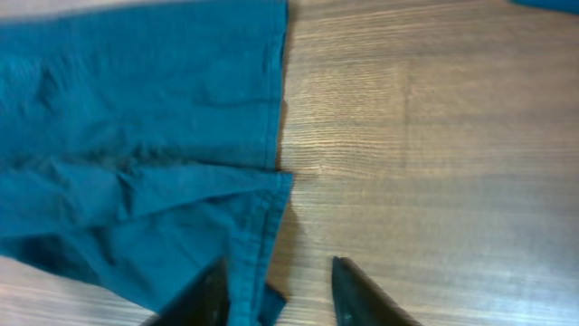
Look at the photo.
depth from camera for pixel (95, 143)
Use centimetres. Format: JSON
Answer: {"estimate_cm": 32.8}
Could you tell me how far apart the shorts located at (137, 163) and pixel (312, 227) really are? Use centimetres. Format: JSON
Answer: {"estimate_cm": 18.3}
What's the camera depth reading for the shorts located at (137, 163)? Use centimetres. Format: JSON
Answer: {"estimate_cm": 28.7}
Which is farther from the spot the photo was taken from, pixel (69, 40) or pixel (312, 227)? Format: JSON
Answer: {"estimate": "pixel (69, 40)"}
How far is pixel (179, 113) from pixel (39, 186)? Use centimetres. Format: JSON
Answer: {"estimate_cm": 15.7}
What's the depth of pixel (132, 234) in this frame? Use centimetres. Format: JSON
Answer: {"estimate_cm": 30.0}
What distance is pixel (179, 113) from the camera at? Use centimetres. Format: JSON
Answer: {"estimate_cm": 30.4}
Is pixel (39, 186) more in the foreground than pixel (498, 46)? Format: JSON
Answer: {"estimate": false}
